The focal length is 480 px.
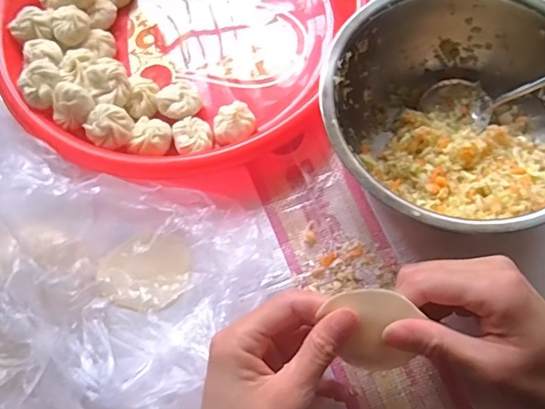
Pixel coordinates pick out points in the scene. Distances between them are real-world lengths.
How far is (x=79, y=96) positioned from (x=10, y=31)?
0.106 meters

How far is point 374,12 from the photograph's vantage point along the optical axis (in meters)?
0.338

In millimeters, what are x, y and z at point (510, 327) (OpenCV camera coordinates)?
(121, 62, 235)

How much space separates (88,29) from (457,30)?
296mm

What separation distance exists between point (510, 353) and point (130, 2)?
1.354ft

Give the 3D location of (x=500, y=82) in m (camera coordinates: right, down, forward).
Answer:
(0.181, -0.097, 0.377)

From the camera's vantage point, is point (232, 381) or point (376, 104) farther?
point (376, 104)

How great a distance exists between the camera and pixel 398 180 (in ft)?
1.171

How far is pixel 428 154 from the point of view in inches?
13.88

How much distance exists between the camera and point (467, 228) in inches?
10.53

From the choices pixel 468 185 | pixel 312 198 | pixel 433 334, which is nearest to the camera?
pixel 433 334

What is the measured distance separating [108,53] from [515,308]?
0.366 m

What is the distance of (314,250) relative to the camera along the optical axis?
34.7 cm

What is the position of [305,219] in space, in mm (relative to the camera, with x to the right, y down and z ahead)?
(25, 12, 358)

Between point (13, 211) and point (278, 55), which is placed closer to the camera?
point (13, 211)

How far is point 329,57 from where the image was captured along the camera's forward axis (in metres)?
0.323

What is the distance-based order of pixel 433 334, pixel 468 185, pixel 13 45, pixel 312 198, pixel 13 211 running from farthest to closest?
pixel 13 45 > pixel 312 198 > pixel 468 185 > pixel 13 211 > pixel 433 334

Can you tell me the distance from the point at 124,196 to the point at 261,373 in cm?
14.9

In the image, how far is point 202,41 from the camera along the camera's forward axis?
0.430m

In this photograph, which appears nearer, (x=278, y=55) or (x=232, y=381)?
(x=232, y=381)

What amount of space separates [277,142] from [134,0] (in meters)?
0.199

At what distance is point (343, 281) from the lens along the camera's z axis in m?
0.333

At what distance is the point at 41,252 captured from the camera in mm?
303
